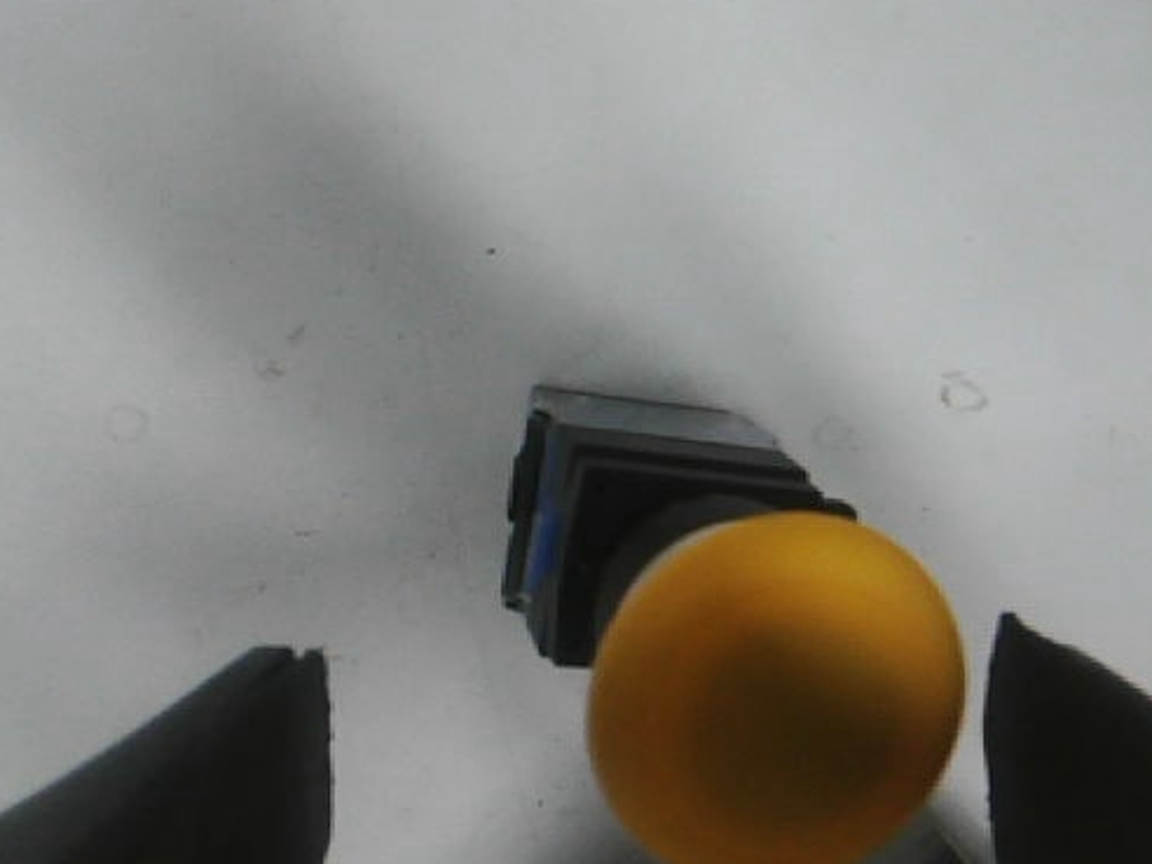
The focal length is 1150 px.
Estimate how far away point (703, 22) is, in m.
0.165
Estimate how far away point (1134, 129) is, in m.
0.187
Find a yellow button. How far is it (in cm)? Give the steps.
Location: (778, 696)
Edge pixels: (591, 700), (961, 700)
Span in the image = 961 − 591 = 370 px
True span ≈ 3.7 cm
Depth = focal length × true span ÷ span in the image = 1150 × 3.7 ÷ 370 = 11.5 cm
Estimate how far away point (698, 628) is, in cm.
10.6
